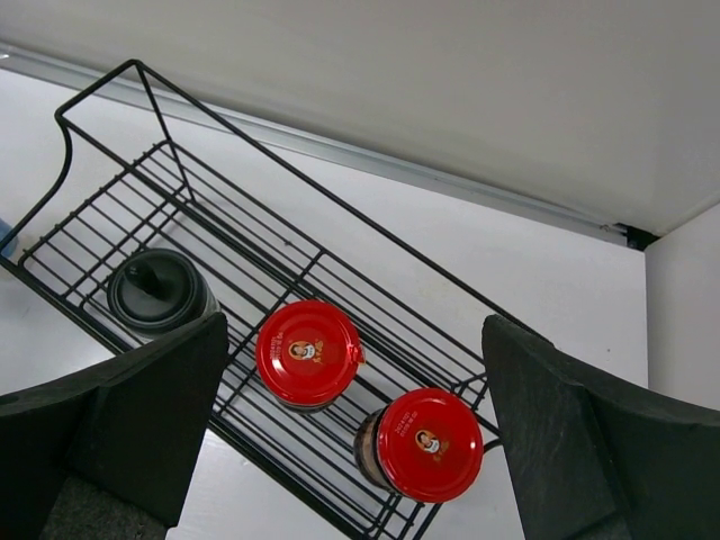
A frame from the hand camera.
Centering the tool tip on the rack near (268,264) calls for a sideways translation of 0.126 meters left.
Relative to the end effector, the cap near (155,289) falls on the left.
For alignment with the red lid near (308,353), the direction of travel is left.
